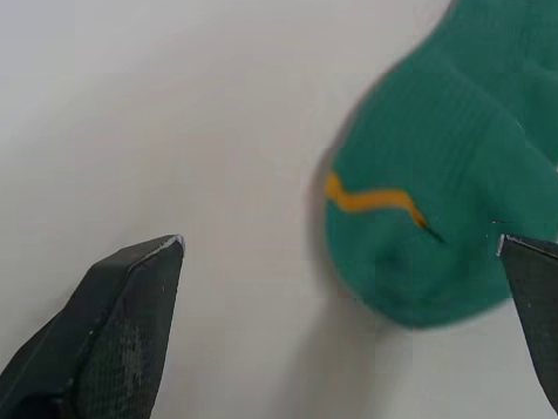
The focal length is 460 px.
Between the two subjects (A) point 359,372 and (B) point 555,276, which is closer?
(B) point 555,276

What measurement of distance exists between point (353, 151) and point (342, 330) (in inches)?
2.33

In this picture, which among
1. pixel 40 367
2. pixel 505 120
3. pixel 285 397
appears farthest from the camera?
pixel 505 120

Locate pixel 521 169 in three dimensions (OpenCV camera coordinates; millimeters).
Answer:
(88, -14, 163)

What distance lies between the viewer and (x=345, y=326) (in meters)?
0.142

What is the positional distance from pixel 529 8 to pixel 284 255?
210 millimetres

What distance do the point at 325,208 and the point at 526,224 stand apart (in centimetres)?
7.0

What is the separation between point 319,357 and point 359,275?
27 mm

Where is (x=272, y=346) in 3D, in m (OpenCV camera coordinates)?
(-0.002, 0.039, 0.131)

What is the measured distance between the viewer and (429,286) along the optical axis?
5.57 inches

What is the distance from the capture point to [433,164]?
16.0cm

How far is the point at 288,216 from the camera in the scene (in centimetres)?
15.5

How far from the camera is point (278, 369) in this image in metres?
0.129

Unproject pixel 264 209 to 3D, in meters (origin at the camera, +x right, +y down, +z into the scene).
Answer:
(-0.005, 0.000, 0.152)

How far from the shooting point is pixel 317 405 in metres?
0.129

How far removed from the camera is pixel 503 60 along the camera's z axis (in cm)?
22.2

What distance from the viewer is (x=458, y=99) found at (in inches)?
6.91

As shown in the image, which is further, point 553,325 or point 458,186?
point 458,186

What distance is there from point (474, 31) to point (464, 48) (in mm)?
18

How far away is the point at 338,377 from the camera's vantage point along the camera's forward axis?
134 millimetres

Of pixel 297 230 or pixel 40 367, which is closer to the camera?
pixel 40 367

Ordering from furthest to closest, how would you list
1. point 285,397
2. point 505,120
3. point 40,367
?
point 505,120, point 285,397, point 40,367
